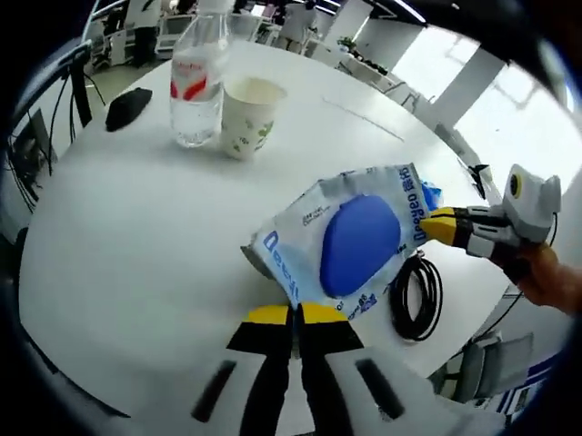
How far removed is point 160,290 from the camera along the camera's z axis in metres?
0.117

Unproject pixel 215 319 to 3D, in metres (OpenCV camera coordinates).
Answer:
(-0.063, 0.079, 0.124)

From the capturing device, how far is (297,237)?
0.413ft

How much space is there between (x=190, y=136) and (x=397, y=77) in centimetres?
472.1

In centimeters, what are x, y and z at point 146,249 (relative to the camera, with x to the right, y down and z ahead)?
(-12.8, 2.7, 12.7)

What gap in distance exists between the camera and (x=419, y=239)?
19.3 cm

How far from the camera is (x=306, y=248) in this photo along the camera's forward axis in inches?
5.16

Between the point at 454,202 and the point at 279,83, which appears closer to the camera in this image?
the point at 279,83

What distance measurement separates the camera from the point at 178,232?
0.479ft

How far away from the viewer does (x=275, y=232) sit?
0.111 m

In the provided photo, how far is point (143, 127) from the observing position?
0.181 metres

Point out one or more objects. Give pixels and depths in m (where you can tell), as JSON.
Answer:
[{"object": "water bottle", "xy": [197, 82]}, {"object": "round white table", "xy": [136, 236], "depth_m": 0.127}, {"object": "black mouse", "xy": [128, 106]}, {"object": "black coiled cable", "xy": [416, 295]}, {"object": "blue lid", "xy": [359, 243], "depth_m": 0.155}]

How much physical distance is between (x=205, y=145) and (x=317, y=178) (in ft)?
0.482

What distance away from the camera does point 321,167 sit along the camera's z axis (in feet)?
0.841

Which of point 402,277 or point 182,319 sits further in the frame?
point 402,277

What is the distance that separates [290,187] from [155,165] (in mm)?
161

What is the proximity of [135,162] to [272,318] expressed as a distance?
22.0 cm

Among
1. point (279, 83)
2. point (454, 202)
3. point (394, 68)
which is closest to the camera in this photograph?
point (279, 83)
